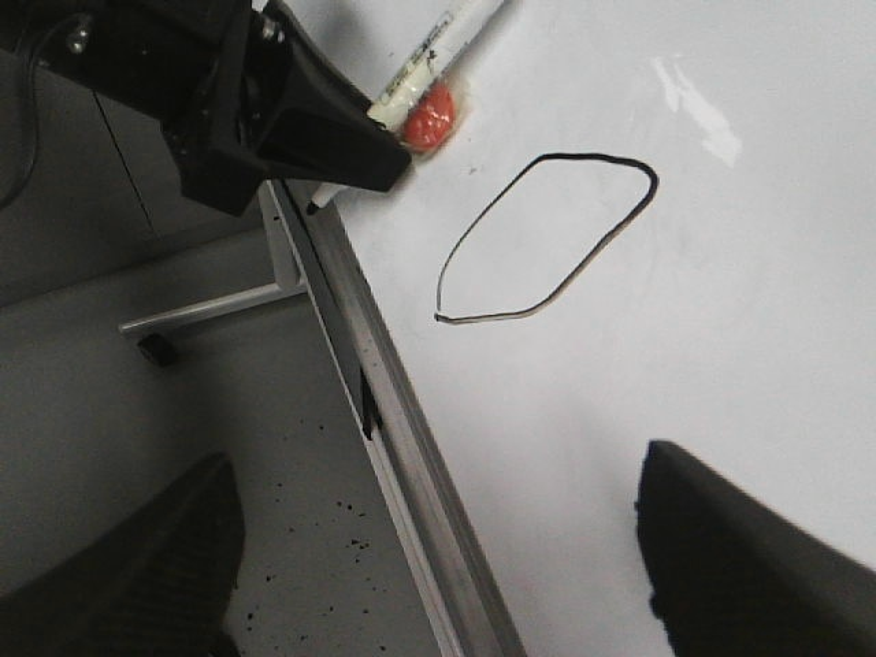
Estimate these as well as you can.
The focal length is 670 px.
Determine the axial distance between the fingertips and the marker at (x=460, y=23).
18.8 cm
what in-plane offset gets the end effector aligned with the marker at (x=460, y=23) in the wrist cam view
0.9 cm right and 8.5 cm up
